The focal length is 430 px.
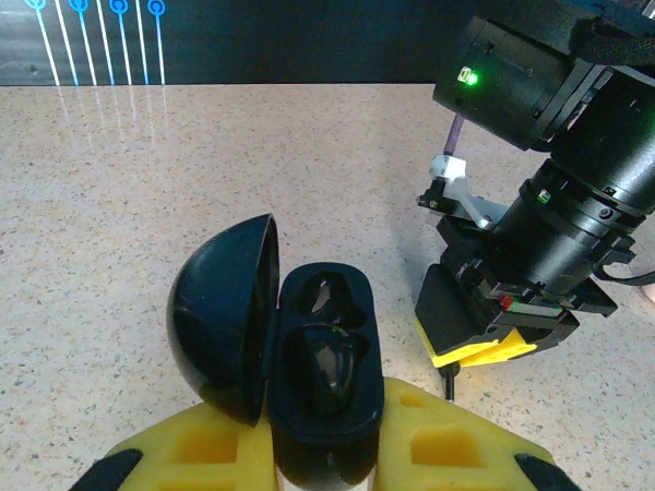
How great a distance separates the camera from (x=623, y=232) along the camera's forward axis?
213mm

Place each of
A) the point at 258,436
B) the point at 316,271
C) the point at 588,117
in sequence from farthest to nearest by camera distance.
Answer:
1. the point at 588,117
2. the point at 316,271
3. the point at 258,436

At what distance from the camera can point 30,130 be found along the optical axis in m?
0.401

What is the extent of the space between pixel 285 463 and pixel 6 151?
43.4 centimetres

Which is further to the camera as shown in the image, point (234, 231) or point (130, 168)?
point (130, 168)

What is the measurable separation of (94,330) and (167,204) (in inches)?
5.14

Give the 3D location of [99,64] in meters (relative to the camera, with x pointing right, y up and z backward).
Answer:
(-0.253, 0.201, -0.466)

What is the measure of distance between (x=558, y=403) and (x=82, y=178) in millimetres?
425

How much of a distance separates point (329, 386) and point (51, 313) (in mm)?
282

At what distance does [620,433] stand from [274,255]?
325 millimetres

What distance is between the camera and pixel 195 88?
0.508 metres

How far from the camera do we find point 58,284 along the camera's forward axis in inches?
11.53

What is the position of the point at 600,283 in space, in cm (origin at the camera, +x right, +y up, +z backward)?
(25.9, -3.6, -40.3)

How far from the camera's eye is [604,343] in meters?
0.352

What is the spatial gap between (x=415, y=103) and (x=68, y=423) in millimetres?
540

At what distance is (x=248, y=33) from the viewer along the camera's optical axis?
0.503 meters

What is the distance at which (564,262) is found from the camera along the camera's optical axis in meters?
0.222

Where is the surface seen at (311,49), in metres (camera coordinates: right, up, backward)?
(-0.020, 0.252, -0.546)

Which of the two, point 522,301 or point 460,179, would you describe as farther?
point 460,179

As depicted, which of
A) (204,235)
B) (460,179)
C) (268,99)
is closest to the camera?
(460,179)

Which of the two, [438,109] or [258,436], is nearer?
[258,436]

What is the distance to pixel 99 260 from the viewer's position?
1.030ft

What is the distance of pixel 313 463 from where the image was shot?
0.217ft
